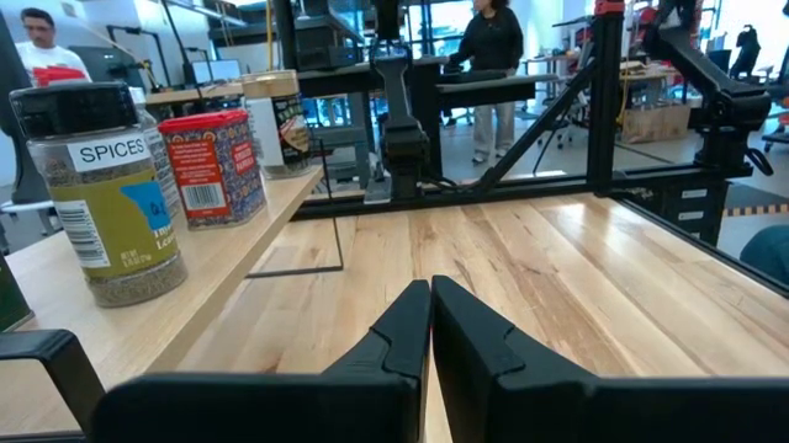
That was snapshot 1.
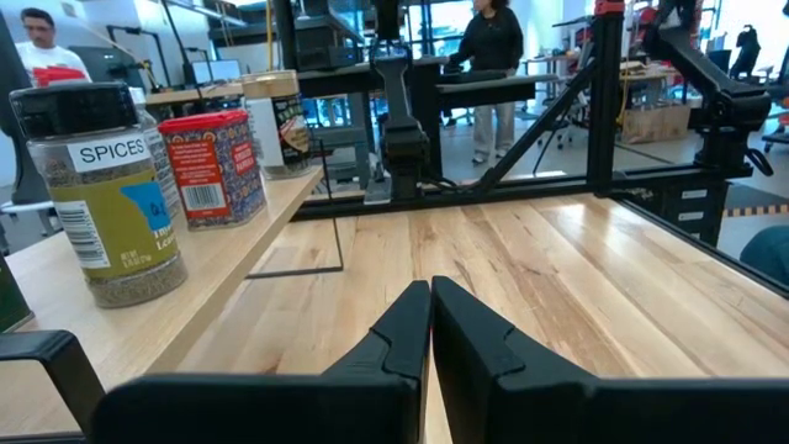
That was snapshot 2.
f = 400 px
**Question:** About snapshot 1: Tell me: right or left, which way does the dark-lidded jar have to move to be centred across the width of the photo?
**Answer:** right

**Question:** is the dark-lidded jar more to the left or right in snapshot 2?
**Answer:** left

